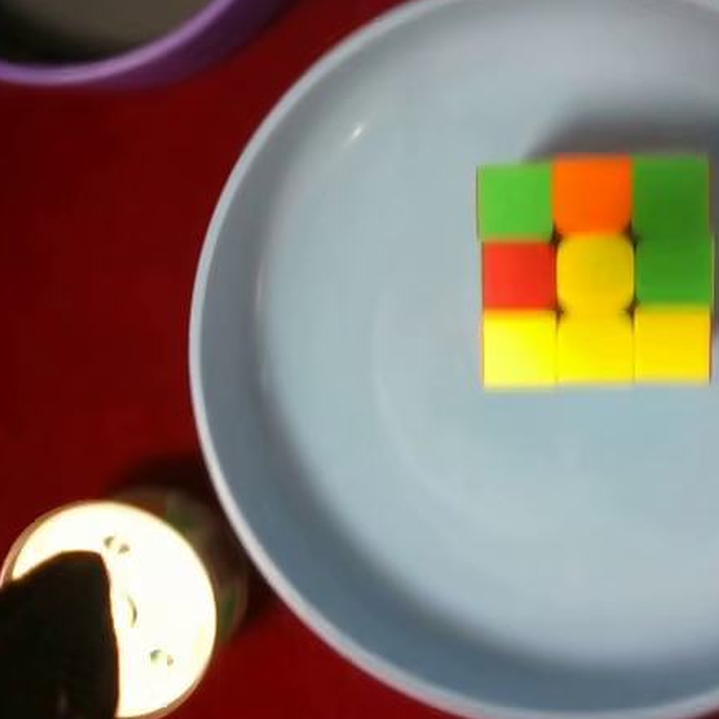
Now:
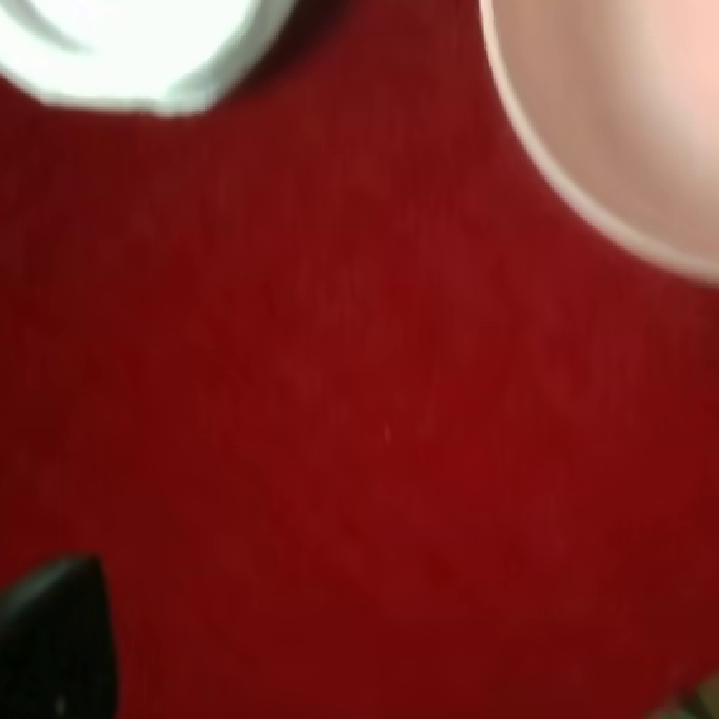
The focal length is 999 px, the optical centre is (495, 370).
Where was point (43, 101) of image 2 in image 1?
out of view
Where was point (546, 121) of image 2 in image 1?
out of view
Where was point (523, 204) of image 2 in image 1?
out of view
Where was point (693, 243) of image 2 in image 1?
out of view
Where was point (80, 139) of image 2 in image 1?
out of view
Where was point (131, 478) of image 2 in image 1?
out of view
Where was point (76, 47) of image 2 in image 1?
out of view
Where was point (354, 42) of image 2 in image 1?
out of view
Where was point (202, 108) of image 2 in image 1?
out of view
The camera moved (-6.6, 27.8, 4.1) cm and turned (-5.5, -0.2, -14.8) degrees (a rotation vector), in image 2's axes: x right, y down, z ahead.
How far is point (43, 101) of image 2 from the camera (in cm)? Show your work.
Match in image 1: out of view, so can't triangulate
Estimated depth ≈ 33.8 cm
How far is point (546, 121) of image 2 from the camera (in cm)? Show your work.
Match in image 1: out of view, so can't triangulate
Estimated depth ≈ 26.6 cm
